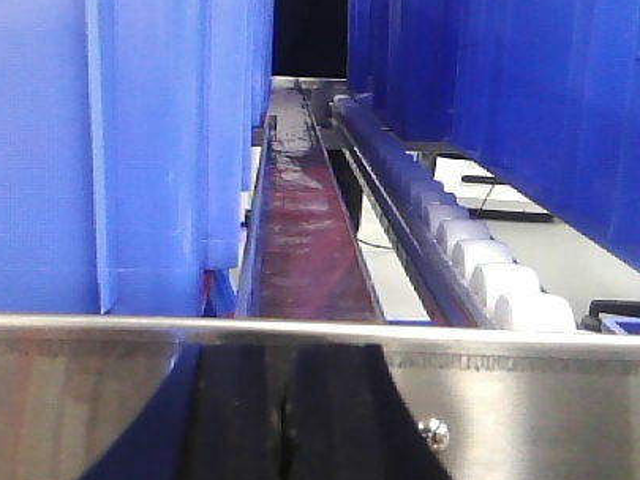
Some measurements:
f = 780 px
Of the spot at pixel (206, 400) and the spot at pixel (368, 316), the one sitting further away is the spot at pixel (368, 316).
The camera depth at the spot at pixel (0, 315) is 21.4 cm.
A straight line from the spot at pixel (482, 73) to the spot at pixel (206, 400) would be 49.2 cm long.
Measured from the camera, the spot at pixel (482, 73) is 54.9 cm away.
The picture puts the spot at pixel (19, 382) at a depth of 23.0 cm.
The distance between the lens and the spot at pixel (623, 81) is 33.6 cm.
